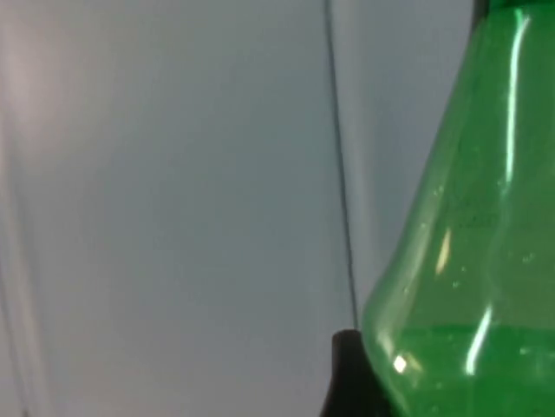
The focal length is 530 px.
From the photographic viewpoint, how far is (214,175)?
380mm

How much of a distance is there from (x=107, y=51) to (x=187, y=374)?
0.263 m

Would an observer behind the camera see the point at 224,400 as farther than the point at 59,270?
No

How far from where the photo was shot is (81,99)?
16.98 inches

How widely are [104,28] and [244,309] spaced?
0.788 ft

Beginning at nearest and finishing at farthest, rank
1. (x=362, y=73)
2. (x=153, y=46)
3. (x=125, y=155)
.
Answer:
(x=362, y=73) → (x=153, y=46) → (x=125, y=155)

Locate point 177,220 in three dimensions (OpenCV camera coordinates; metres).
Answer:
(-0.076, -0.003, 0.404)

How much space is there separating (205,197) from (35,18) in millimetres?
213

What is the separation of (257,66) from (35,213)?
25.3cm

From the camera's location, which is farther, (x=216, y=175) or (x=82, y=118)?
(x=82, y=118)

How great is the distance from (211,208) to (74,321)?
196 millimetres

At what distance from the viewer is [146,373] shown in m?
0.454

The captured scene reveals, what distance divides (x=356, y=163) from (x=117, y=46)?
0.209 metres

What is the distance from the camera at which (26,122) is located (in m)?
0.461

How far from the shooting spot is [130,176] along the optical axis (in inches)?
16.66

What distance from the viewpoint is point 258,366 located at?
0.392m

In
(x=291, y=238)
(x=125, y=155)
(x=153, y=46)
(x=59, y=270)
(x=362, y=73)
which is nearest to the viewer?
(x=362, y=73)

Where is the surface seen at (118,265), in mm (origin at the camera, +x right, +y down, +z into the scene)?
(-132, 35, 442)

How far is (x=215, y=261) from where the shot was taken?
393 millimetres

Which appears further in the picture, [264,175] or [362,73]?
[264,175]

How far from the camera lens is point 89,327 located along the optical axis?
0.477 m

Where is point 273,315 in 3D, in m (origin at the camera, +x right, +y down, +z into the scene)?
(-0.002, 0.066, 0.378)

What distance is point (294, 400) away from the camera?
1.257ft
